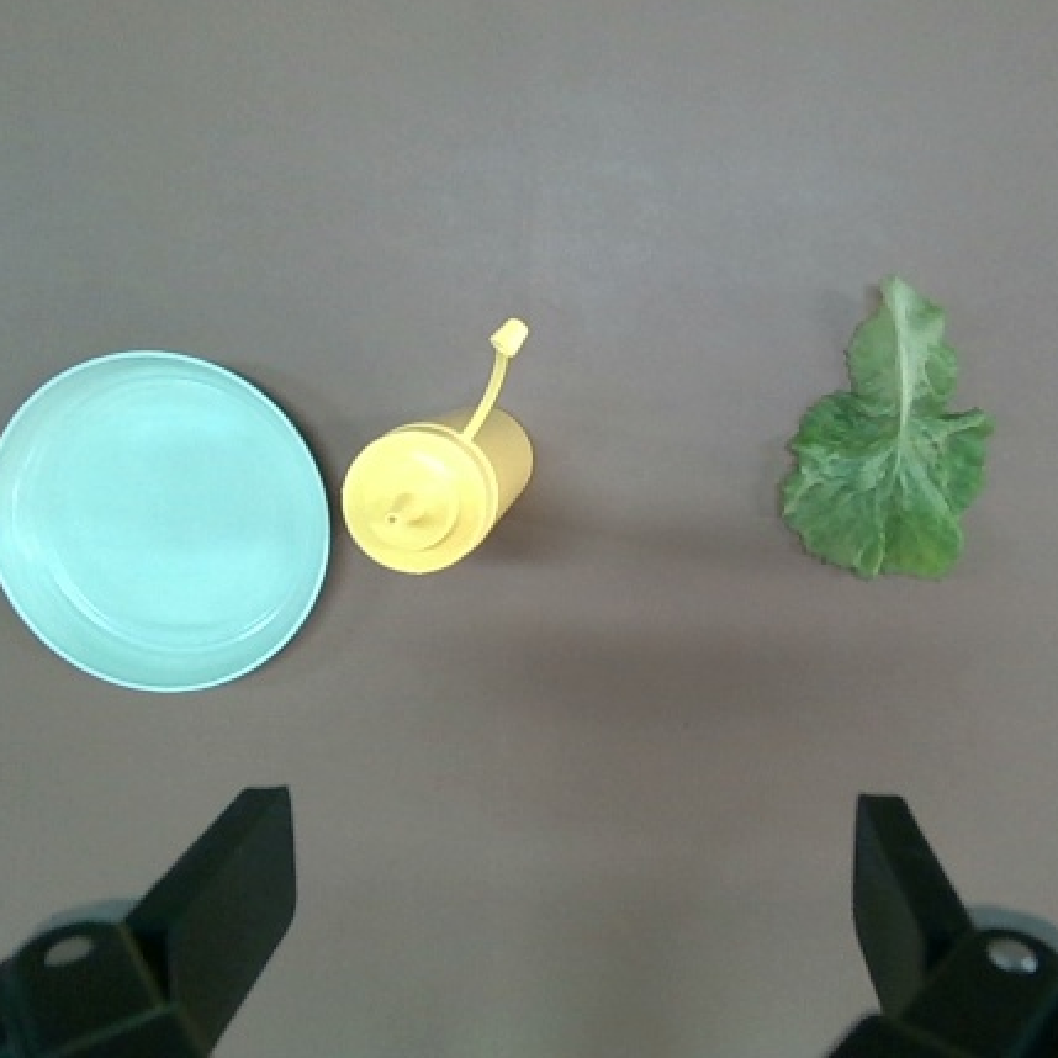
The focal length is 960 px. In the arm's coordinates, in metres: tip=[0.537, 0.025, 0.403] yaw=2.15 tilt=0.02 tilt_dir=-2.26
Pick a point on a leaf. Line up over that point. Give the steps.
Leaf: pixel (879, 489)
Going straight down, the gripper lands at: (625, 501)
Offset right in the image ≈ 0.146 m
Offset up in the image ≈ 0.007 m
Image right, in the arm's axes = (cos(yaw), sin(yaw)) = (cos(2.15), sin(2.15)) = (-0.547, 0.837)
Image up, in the arm's axes = (-sin(yaw), cos(yaw)) = (-0.837, -0.547)
Move = offset right × image right + offset up × image up = 0.146 × (-0.547, 0.837) + 0.007 × (-0.837, -0.547) = (-0.086, 0.118) m
New position = tip + move = (0.537, 0.025) + (-0.086, 0.118) = (0.451, 0.143) m
Length of the move = √((-0.086)² + 0.118²) = 0.146 m
Lined up already (within 0.02 m)? 0.146 ≥ 0.02, so no
